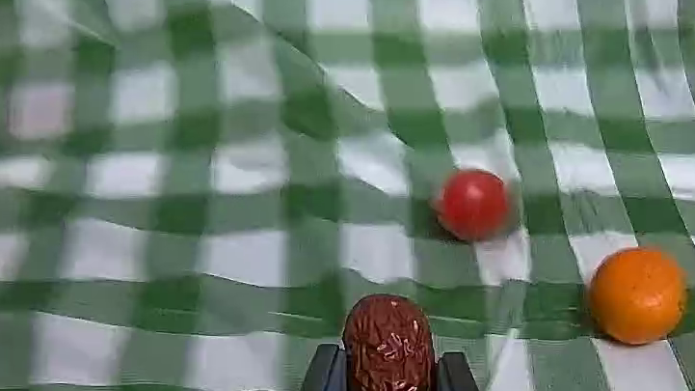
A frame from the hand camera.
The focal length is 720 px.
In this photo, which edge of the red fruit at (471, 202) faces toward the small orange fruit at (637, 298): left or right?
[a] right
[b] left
a
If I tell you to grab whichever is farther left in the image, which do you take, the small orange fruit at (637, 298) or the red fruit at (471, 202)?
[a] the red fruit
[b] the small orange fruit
a
